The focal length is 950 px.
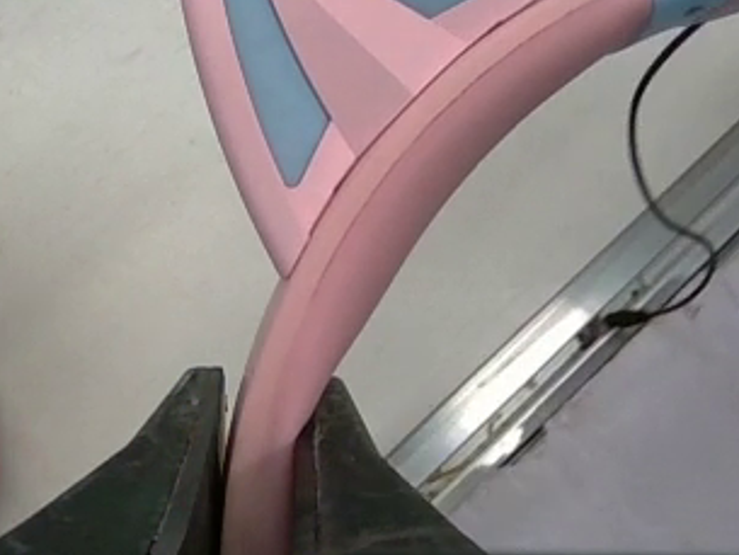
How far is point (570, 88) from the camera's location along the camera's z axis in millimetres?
460

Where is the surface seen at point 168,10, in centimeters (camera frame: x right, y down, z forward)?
(-9.2, -12.2, 43.1)

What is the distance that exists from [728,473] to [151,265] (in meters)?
0.28

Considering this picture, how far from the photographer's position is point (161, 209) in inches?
16.47

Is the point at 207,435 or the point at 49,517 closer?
the point at 49,517

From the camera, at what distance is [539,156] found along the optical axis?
1.483 feet

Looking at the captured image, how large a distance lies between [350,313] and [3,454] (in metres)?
0.32

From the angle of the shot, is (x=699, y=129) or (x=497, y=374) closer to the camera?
(x=497, y=374)

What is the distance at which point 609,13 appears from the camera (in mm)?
120

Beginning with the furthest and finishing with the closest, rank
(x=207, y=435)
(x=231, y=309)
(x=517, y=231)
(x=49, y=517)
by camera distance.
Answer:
(x=517, y=231)
(x=231, y=309)
(x=207, y=435)
(x=49, y=517)

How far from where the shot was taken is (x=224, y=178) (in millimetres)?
425

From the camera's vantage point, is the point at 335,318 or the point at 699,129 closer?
the point at 335,318

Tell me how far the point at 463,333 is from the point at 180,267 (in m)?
0.13

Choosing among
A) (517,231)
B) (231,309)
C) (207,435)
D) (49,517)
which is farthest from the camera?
(517,231)

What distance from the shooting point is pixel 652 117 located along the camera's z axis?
0.47 metres

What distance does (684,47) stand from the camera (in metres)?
0.47

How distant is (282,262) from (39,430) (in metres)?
0.32

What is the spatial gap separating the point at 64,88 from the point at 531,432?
26.1 cm

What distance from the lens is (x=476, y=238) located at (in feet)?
1.45

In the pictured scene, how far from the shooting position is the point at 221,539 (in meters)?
0.11

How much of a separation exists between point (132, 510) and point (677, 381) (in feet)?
1.30

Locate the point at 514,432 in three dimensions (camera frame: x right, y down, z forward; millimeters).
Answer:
(65, 70, 432)

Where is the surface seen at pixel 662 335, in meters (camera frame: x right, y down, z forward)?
(0.135, 0.027, 0.450)
